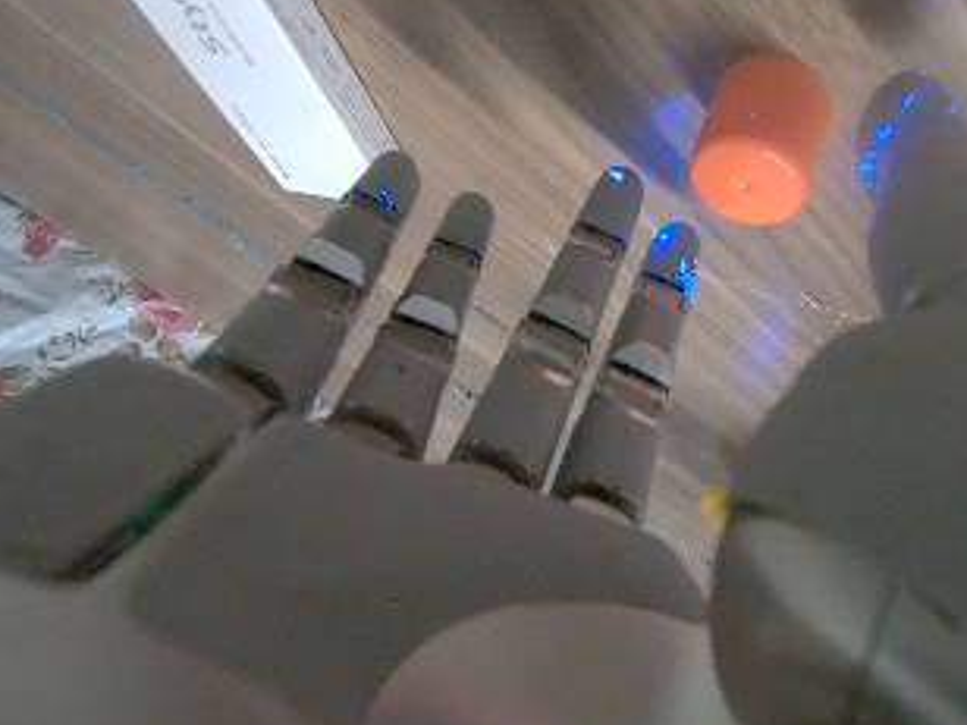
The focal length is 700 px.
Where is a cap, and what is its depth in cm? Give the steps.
Location: (764, 136)
Edges: (706, 118), (821, 159)
Span in pixels = √((821 - 706)² + (159 - 118)²) = 122 px
True span ≈ 2.5 cm
Distance = focal length × true span / span in pixels = 700 × 2.5 / 122 = 14.3 cm
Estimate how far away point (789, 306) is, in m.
0.223
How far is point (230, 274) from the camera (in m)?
0.460
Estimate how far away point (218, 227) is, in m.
0.395
